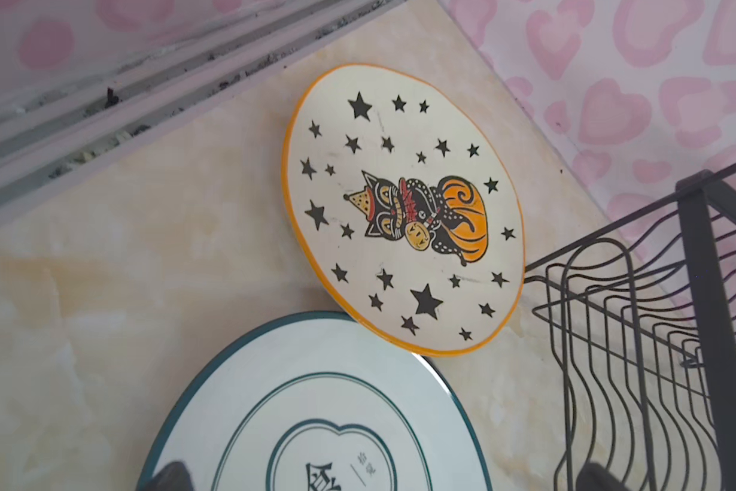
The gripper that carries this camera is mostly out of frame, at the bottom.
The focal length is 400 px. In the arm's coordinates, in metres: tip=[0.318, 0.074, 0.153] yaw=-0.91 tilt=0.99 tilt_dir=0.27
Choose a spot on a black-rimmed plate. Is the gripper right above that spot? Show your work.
Black-rimmed plate: at (318, 395)
Going straight down, the gripper lands at: (234, 467)
Error right in the picture ≈ 0.045 m
Error up in the picture ≈ 0.036 m
Picture right, in the arm's axes = (cos(yaw), sin(yaw)) = (cos(-0.91), sin(-0.91)) = (0.614, -0.790)
Picture up, in the arm's axes = (-sin(yaw), cos(yaw)) = (0.790, 0.614)
Move = error right × picture right + error up × picture up = 0.045 × (0.614, -0.790) + 0.036 × (0.790, 0.614) = (0.056, -0.013) m
Goal = tip + move = (0.318, 0.074) + (0.056, -0.013) = (0.374, 0.061) m
Distance to move = √(0.056² + (-0.013)²) = 0.057 m
Lined up (within 0.02 m)? 0.057 ≥ 0.02, so no
